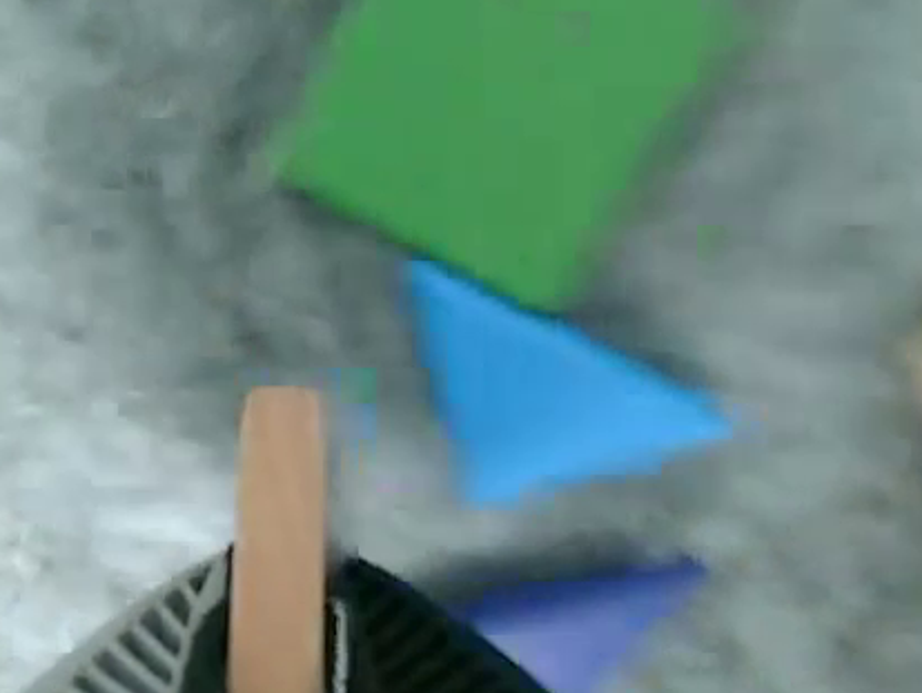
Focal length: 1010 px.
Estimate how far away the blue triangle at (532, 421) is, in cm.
13.5
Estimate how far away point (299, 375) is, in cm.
13.7
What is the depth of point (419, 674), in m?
0.105
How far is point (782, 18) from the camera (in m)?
0.117
